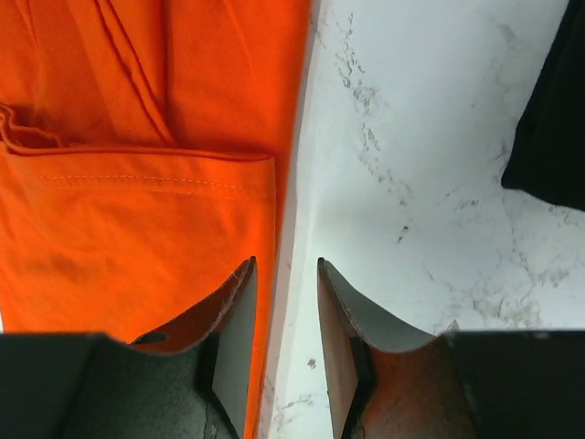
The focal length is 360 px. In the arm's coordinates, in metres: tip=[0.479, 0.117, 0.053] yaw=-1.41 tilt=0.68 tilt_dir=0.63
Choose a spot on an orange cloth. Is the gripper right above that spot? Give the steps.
Orange cloth: at (126, 223)
Going straight down, the gripper lands at: (311, 242)
Gap right in the picture ≈ -0.092 m
Gap up in the picture ≈ 0.009 m
Picture right, in the arm's axes = (cos(yaw), sin(yaw)) = (cos(-1.41), sin(-1.41)) = (0.160, -0.987)
Picture up, in the arm's axes = (-sin(yaw), cos(yaw)) = (0.987, 0.160)
Move = gap right × picture right + gap up × picture up = -0.092 × (0.160, -0.987) + 0.009 × (0.987, 0.160) = (-0.006, 0.092) m
Target = tip + move = (0.479, 0.117) + (-0.006, 0.092) = (0.473, 0.209) m
Length of the move = √((-0.006)² + 0.092²) = 0.092 m
Lined up (within 0.02 m)? 0.092 ≥ 0.02, so no
